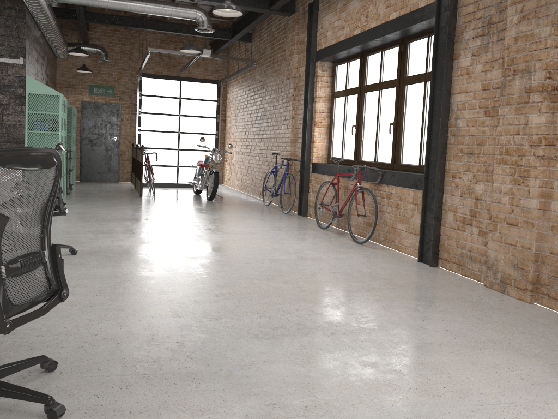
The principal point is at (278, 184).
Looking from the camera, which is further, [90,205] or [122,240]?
[90,205]

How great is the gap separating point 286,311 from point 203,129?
1091 cm

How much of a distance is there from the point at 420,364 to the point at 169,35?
1232 cm

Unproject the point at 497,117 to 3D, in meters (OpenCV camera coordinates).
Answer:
(1.91, -0.59, 4.22)

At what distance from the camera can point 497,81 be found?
4.23 metres

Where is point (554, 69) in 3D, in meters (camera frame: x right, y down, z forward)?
(2.09, -0.88, 3.67)

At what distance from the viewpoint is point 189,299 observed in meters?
3.50

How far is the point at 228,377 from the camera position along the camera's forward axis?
7.72ft

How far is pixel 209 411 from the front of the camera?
2046 millimetres

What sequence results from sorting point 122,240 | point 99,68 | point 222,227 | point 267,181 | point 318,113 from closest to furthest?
point 122,240 → point 222,227 → point 318,113 → point 267,181 → point 99,68

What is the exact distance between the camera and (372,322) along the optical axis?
10.6 ft

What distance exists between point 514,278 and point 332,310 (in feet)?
5.37

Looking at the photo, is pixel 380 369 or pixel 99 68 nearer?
pixel 380 369

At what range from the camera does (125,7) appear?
24.7 ft

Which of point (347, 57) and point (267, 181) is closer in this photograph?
point (347, 57)

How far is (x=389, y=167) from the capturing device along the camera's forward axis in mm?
6261

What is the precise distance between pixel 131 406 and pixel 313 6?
7.13 m

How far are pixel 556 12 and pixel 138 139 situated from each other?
11.2 m

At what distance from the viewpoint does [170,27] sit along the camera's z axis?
10.8 meters

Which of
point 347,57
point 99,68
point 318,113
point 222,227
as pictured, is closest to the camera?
point 222,227

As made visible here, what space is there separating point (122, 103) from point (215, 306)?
10708 millimetres

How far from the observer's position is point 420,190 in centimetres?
521

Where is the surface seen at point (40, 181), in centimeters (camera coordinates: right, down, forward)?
(-98, -1, 198)
